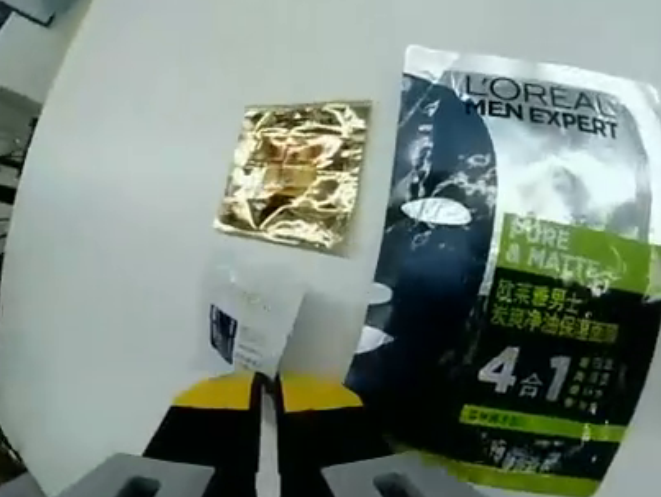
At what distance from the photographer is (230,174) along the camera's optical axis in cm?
16.2

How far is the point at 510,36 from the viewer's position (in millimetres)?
118

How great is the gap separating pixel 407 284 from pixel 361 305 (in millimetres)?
21

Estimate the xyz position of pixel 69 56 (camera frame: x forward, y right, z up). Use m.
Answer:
(0.281, -0.304, 0.231)

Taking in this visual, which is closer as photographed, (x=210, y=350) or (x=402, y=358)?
(x=402, y=358)

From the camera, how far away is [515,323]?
10.5cm

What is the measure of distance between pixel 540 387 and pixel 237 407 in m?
0.100

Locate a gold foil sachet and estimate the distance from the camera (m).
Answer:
[297, 173], 0.148 m

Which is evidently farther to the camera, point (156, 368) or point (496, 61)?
point (156, 368)

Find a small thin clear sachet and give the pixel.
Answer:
(253, 325)

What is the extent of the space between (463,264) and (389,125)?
63mm

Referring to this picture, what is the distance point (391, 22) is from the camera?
140mm

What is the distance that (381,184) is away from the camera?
0.135 m

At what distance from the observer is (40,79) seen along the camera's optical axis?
43.58 inches

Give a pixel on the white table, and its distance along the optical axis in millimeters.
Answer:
(150, 46), 210 millimeters

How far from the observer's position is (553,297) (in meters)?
0.100

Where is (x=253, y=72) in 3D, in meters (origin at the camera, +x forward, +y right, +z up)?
(0.166, -0.039, 0.094)

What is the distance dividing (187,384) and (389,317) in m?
0.108

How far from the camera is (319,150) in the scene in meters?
0.146

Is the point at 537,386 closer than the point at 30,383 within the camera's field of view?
Yes

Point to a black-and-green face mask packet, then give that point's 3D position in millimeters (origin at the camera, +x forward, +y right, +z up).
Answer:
(543, 309), at (101, 74, -22)
